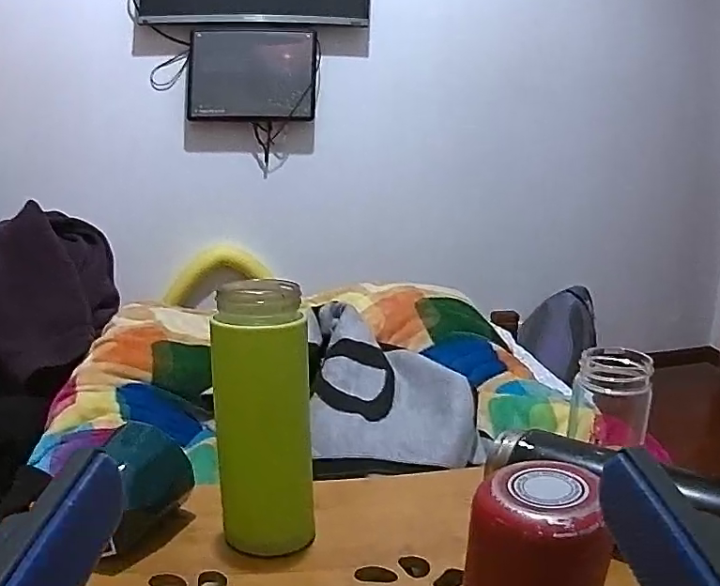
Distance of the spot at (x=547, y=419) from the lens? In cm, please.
73.6 centimetres
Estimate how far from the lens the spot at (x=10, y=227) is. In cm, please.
94.0 centimetres
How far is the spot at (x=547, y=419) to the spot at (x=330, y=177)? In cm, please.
131.7 centimetres
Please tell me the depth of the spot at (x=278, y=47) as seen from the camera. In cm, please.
167.9 centimetres
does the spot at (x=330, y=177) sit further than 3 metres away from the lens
no
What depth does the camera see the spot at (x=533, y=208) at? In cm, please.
204.7 centimetres
